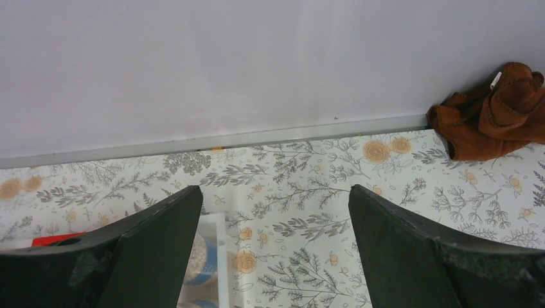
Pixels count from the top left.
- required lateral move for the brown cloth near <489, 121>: right
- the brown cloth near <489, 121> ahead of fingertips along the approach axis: 188 mm
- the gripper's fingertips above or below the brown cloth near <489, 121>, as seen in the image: below
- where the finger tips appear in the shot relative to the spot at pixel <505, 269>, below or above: above
